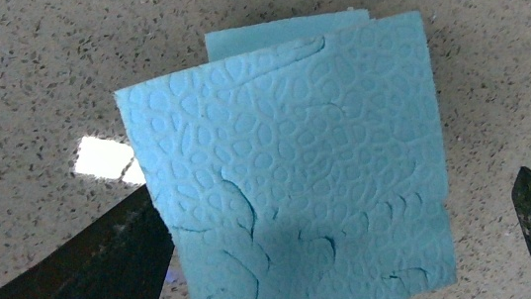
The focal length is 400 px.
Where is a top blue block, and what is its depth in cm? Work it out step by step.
Pixel: (300, 174)
Opposite edges: (160, 215), (440, 123)
Apparent span = √((440 − 160)² + (215 − 123)²) = 295 px
True span ≈ 5.9 cm
Depth = focal length × true span ÷ apparent span = 400 × 5.9 ÷ 295 = 8.0 cm
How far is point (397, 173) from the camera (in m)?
0.08
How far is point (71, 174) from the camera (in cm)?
17.6
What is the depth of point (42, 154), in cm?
17.3
